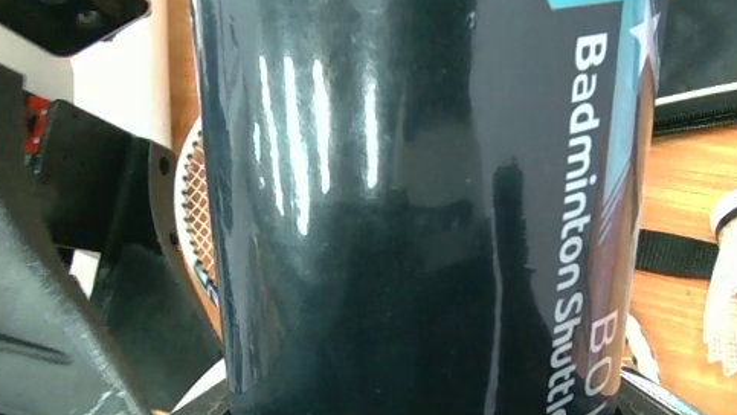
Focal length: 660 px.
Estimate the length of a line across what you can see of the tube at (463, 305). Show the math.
Real span ≈ 5.8 cm
Endpoints: (225, 305), (626, 305)
Span in the image = 626 - 225 = 401 px
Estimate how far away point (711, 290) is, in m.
0.257
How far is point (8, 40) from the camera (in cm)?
21.6
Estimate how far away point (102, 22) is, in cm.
23.2
